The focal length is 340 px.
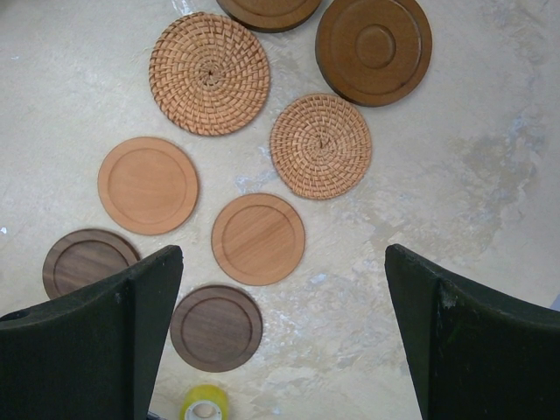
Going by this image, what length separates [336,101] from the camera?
0.324 meters

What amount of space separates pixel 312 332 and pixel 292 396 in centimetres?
7.3

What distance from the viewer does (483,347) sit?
0.076 meters

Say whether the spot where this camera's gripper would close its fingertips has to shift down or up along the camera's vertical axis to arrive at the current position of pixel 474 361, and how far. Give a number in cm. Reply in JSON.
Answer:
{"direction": "down", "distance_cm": 1.9}

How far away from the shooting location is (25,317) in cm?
7.4

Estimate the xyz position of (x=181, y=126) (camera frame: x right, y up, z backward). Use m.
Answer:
(-0.095, 0.080, -0.312)

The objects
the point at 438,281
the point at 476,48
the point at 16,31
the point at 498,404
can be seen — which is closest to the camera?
the point at 498,404

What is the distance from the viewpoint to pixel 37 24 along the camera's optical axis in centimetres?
29.5

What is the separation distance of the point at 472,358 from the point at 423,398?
3.9 centimetres

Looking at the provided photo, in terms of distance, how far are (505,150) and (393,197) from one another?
0.129 meters

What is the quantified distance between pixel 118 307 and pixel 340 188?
265 millimetres

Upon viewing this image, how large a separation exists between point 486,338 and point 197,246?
0.943 ft

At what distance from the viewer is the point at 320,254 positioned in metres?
0.345

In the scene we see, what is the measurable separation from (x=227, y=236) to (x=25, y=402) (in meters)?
0.264

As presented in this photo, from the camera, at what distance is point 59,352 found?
7.0 centimetres

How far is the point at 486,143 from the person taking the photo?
1.146 ft

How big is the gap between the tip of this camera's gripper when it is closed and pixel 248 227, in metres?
0.183

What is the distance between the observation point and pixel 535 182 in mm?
360

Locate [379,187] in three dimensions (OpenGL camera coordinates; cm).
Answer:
(9.3, 2.7, -34.3)

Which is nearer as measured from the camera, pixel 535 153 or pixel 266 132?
pixel 266 132

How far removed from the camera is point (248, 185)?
0.330 m

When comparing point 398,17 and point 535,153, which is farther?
point 535,153

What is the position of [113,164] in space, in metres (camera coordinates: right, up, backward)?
(-0.157, 0.046, -0.310)

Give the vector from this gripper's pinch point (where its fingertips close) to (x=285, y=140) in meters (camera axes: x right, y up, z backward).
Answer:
(0.001, 0.086, -0.174)

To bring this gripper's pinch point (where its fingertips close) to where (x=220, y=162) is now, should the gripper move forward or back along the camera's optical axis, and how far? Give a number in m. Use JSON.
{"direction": "forward", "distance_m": 0.175}

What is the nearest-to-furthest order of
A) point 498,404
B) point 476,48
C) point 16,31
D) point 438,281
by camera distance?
point 498,404, point 438,281, point 16,31, point 476,48

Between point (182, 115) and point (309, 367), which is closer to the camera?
point (182, 115)
